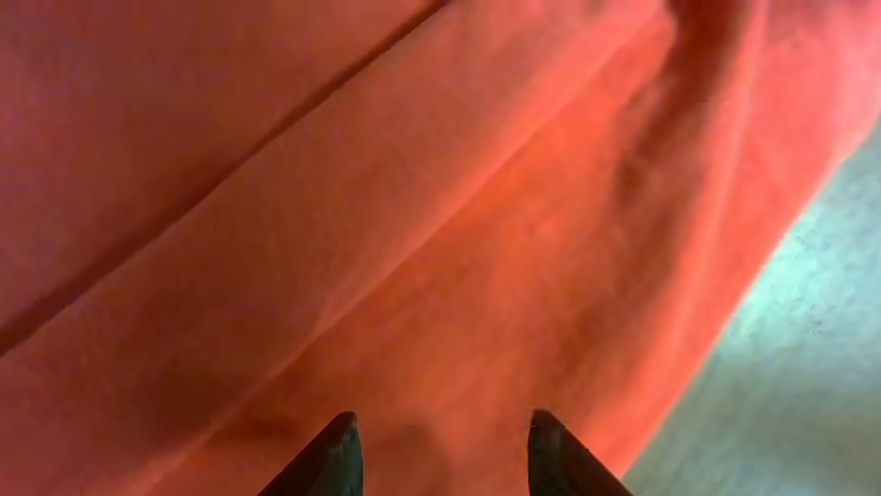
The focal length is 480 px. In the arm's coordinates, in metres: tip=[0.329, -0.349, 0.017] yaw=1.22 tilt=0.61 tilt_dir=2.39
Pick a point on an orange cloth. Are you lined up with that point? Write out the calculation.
Orange cloth: pixel (415, 213)
Where the gripper would land if lowered straight down: (420, 412)
Gap right in the image ≈ -0.003 m
Gap up in the image ≈ 0.049 m
Image right, in the arm's axes = (cos(yaw), sin(yaw)) = (cos(1.22), sin(1.22)) = (0.344, 0.939)
Image up, in the arm's axes = (-sin(yaw), cos(yaw)) = (-0.939, 0.344)
Move = gap right × image right + gap up × image up = -0.003 × (0.344, 0.939) + 0.049 × (-0.939, 0.344) = (-0.047, 0.014) m
New position = tip + move = (0.329, -0.349) + (-0.047, 0.014) = (0.282, -0.335) m
Distance to move = √((-0.047)² + 0.014²) = 0.049 m
Lined up (within 0.02 m)? 0.049 ≥ 0.02, so no
